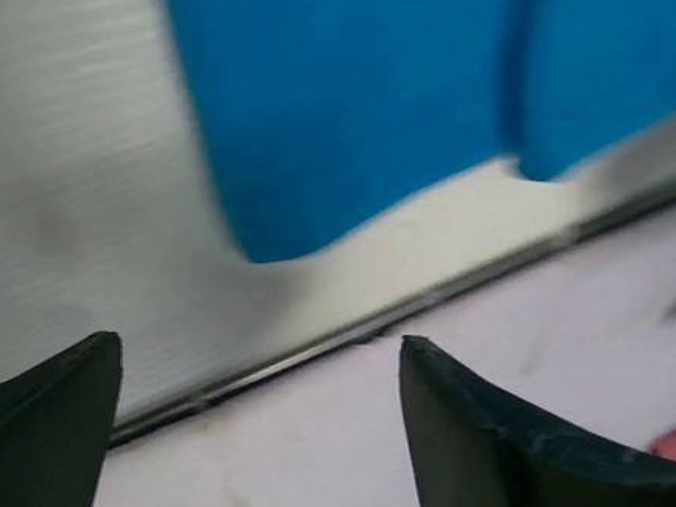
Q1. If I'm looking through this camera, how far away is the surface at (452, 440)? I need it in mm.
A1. 105 mm

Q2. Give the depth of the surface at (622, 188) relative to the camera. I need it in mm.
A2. 257 mm

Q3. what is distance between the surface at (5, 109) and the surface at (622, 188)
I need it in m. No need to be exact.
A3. 0.23 m

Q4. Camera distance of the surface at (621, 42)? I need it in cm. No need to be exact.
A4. 19 cm

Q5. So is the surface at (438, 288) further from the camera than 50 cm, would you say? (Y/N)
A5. N

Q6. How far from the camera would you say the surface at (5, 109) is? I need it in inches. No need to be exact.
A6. 4 in

